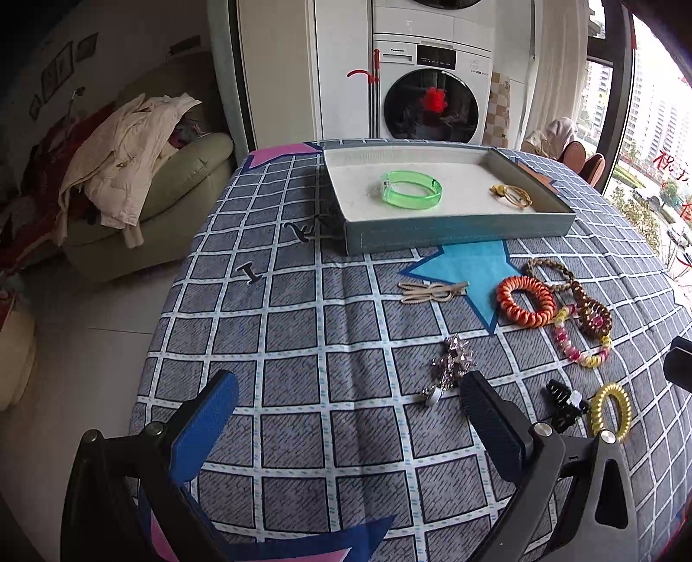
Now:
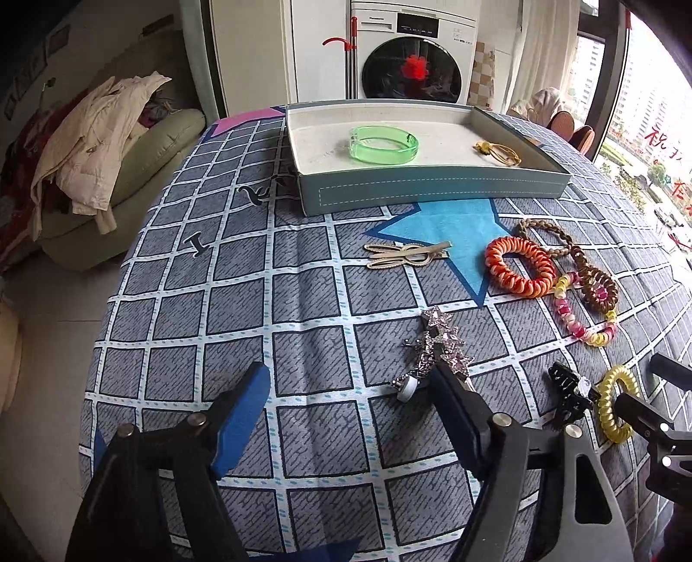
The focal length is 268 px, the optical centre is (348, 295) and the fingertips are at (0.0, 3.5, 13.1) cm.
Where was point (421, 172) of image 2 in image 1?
[446, 221]
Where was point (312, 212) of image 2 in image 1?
[353, 251]
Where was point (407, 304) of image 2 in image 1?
[433, 333]
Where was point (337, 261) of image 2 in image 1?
[376, 296]
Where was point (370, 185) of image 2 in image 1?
[403, 231]
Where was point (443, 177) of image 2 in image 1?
[464, 223]
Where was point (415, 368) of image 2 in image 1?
[439, 382]
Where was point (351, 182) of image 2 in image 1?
[387, 228]
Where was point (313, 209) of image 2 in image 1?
[355, 250]
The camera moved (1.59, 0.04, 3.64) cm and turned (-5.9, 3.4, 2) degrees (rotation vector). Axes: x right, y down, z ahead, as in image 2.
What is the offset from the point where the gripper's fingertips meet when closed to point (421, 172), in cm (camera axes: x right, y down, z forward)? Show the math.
Same point in image 1: (446, 221)
Lens distortion: too large to triangulate
Estimated depth ≈ 17.5 cm
Right of the camera ≈ 5.3 cm
Down from the camera ≈ -9.0 cm
Offset = (right, down, depth) − fingertips = (5.3, -9.0, 17.5) − (0.0, 3.5, 13.1) = (5.3, -12.5, 4.4) cm
Between the fingers? no
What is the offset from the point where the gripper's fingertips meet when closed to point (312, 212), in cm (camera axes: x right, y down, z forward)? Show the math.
Same point in image 1: (353, 251)
Lens distortion: too large to triangulate
Estimated depth ≈ 18.6 cm
Right of the camera ≈ -2.7 cm
Down from the camera ≈ -6.1 cm
Offset = (right, down, depth) − fingertips = (-2.7, -6.1, 18.6) − (0.0, 3.5, 13.1) = (-2.7, -9.6, 5.5) cm
Between the fingers? no
